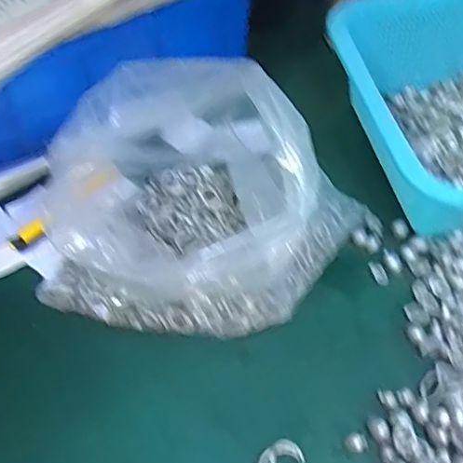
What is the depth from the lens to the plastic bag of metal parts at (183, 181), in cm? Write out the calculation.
Edges: (42, 205), (366, 207)
Actual span parallel to the image plane ≈ 18.6 cm
Span in pixels = √((366 - 42)² + (207 - 205)²) = 324 px
Focal length ≈ 560 px
Distance from the camera = focal length · actual span / span in pixels = 560 · 18.6 / 324 = 32.1 cm
